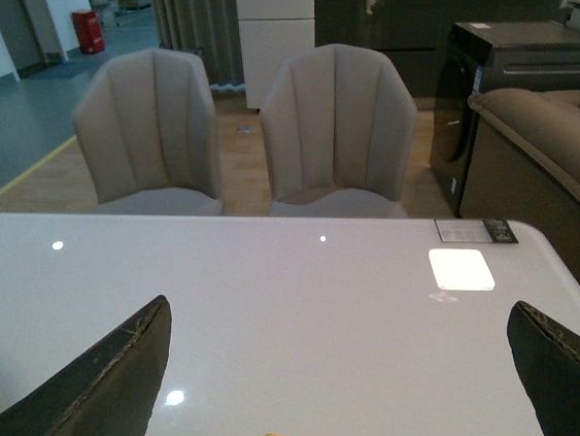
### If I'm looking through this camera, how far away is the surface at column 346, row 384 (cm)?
49.4 cm

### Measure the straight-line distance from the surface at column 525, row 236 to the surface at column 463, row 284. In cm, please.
21.0 cm

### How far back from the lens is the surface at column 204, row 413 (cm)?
46.7 cm

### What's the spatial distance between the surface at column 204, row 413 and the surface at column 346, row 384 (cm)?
17.0 cm

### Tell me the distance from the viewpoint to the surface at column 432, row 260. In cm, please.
69.7 cm

